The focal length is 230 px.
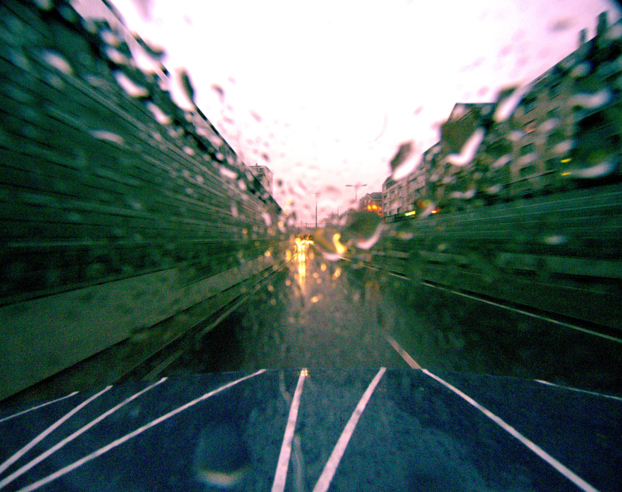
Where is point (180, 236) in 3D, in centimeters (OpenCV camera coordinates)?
(-298, -20, 518)

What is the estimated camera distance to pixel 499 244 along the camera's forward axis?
680 inches

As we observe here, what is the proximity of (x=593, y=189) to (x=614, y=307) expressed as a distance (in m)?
5.59

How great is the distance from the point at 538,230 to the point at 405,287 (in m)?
11.5

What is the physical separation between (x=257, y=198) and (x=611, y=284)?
1751cm

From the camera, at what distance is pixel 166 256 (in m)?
4.75

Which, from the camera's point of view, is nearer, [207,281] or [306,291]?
[207,281]

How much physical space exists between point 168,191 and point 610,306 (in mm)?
18116

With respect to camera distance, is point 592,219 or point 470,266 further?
point 470,266

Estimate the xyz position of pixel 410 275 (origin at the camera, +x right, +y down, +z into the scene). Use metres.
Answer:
(5.04, 1.54, 12.05)

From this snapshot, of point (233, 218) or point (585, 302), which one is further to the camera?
point (585, 302)

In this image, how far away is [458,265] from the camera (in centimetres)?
2190

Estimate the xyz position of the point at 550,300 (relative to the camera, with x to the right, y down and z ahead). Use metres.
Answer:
(13.52, 3.09, 13.60)

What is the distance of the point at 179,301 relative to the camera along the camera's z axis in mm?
4992

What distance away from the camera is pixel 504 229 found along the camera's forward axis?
17.0 m

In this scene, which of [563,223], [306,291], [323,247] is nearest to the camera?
[306,291]

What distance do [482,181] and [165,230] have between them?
1809 inches

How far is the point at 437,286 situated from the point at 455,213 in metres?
17.0

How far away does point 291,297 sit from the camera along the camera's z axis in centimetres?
801

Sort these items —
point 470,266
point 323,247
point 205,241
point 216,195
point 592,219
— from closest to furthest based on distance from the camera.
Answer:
point 205,241
point 216,195
point 592,219
point 470,266
point 323,247

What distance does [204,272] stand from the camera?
6.36m

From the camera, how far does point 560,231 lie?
1334 cm

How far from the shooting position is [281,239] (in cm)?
2621
